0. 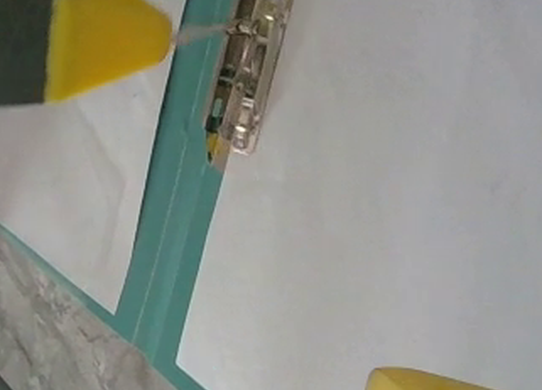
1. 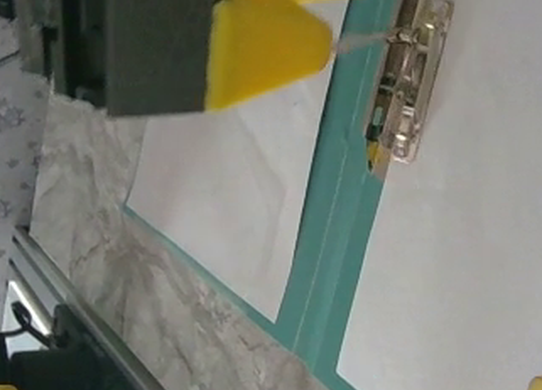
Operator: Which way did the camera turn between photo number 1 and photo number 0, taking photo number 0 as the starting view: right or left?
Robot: Left
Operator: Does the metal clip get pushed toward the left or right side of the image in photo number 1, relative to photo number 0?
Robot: Right
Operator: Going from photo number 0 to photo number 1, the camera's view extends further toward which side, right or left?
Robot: Left
